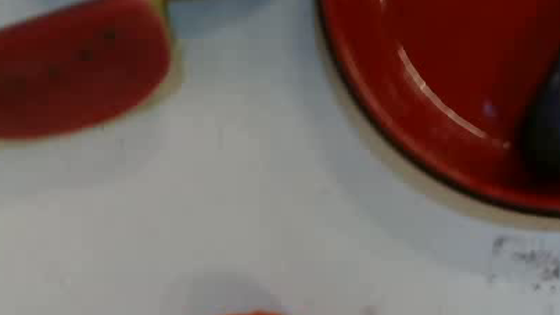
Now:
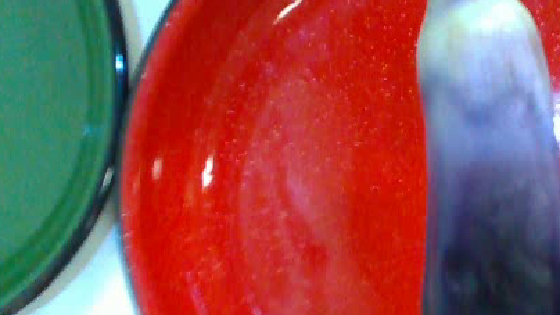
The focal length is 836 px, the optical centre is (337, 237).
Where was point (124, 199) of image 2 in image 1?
out of view
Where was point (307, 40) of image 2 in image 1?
out of view
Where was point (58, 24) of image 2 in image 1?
out of view
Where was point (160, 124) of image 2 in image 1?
out of view
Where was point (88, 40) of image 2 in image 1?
out of view
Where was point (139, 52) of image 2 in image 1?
out of view
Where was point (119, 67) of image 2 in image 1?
out of view
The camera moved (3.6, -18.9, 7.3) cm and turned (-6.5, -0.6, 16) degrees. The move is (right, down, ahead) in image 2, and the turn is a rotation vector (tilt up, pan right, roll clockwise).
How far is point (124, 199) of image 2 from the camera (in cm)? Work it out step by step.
In image 1: out of view, so can't triangulate
Estimated depth ≈ 31.3 cm
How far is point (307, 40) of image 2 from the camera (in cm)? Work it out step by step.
In image 1: out of view, so can't triangulate
Estimated depth ≈ 31.7 cm
